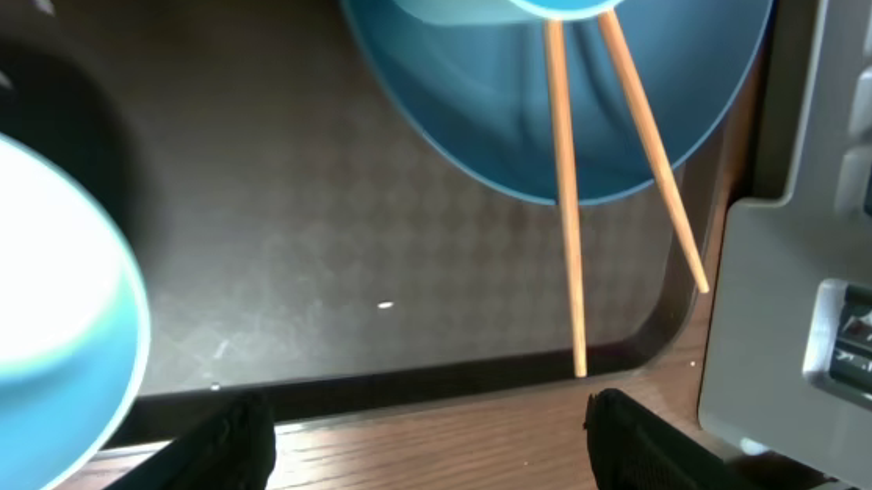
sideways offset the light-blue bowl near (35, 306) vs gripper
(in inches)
5.1 inches left
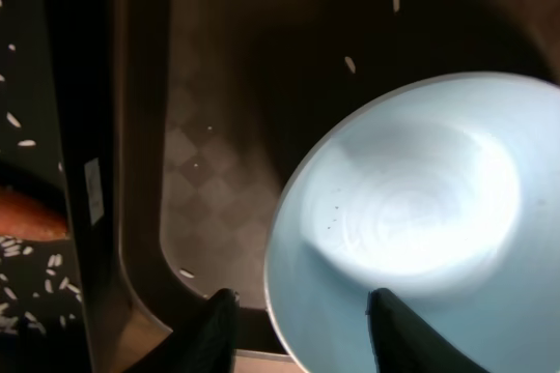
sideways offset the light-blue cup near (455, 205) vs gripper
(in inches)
2.7 inches right
